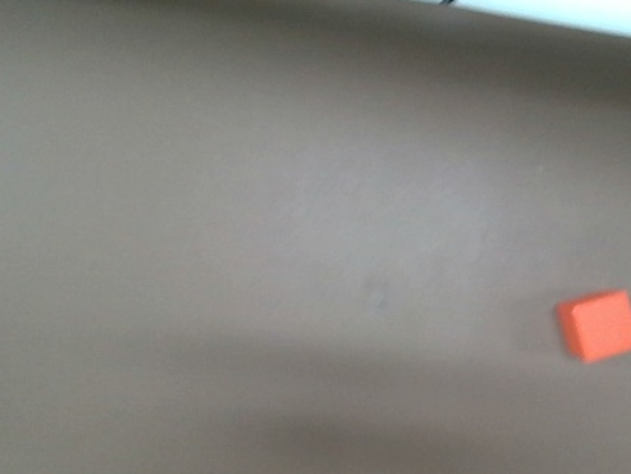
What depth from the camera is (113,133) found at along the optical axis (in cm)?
59.1

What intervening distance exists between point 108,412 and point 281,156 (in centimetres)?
29.5

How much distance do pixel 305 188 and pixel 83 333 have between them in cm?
25.4

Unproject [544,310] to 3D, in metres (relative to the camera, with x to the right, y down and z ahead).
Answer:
(0.215, 0.068, 0.531)

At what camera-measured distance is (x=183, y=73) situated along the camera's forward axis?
0.585m

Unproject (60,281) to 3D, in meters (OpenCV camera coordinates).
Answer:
(-0.242, 0.043, 0.590)

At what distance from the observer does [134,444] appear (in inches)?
22.52

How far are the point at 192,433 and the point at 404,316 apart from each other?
23.1 cm

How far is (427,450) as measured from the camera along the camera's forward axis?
0.537 m

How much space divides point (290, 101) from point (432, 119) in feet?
0.440

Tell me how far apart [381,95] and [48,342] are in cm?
39.6

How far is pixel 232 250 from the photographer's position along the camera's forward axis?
0.571 metres

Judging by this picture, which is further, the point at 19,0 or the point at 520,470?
the point at 19,0

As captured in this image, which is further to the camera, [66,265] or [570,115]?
[66,265]

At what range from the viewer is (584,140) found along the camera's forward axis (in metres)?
0.535

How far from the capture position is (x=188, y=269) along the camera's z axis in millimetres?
575

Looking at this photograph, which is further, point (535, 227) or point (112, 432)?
point (112, 432)

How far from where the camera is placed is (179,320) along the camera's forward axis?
57.3 centimetres

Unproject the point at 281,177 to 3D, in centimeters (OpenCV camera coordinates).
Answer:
(-3.1, -5.5, 56.9)

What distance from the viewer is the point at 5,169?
1.975 feet

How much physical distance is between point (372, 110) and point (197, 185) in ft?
0.589
